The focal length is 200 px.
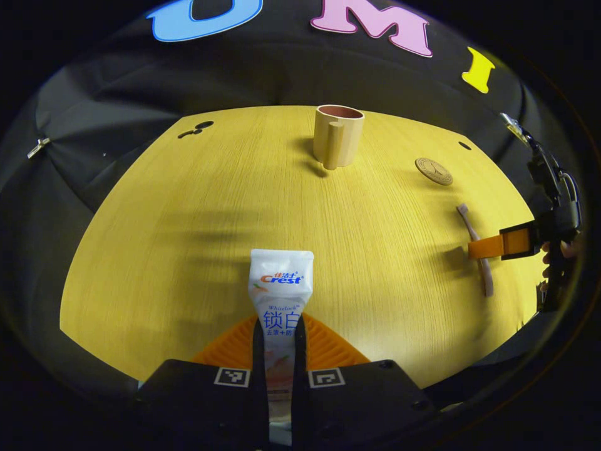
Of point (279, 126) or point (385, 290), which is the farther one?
point (279, 126)

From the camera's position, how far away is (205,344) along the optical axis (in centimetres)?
15.1

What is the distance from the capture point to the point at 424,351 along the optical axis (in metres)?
0.150

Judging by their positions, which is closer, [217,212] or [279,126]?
[217,212]

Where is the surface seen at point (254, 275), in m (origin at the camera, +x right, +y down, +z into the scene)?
(-0.031, 0.039, 0.130)

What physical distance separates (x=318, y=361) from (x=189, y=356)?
0.155 metres

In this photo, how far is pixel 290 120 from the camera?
44.6 centimetres

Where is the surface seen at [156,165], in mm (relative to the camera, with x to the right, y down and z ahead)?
(-306, -152, 331)

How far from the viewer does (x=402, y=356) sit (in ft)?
0.493

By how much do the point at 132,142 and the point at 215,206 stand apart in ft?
1.858

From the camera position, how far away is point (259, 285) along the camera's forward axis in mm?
126

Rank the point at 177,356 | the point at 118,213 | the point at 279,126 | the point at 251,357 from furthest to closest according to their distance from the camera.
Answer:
1. the point at 279,126
2. the point at 118,213
3. the point at 177,356
4. the point at 251,357

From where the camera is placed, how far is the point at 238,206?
26.3 cm

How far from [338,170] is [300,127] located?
19.6 centimetres

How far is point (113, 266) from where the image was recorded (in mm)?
188

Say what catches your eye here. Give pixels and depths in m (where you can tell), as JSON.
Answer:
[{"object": "toothbrush", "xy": [487, 278]}, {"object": "white toothpaste tube", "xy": [280, 288], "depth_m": 0.125}, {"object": "yellow desktop", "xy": [233, 207], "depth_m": 0.263}, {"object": "beige cup", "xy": [338, 134], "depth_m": 0.236}, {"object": "round cork coaster", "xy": [434, 171], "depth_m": 0.345}]

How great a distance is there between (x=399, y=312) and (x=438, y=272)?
0.088 m

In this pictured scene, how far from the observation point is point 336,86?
43.4 centimetres
